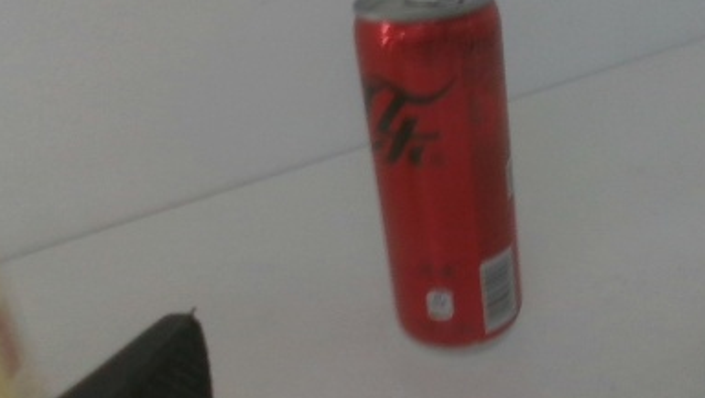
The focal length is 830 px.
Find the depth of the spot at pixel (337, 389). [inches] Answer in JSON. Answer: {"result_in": 13.7}
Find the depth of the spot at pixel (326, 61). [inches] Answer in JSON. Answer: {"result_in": 20.1}
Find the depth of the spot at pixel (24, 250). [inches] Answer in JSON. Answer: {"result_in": 19.4}
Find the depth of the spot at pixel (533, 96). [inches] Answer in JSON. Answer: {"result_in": 23.1}
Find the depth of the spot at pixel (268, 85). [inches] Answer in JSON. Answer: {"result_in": 19.8}
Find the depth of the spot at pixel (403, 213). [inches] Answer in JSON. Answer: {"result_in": 11.9}
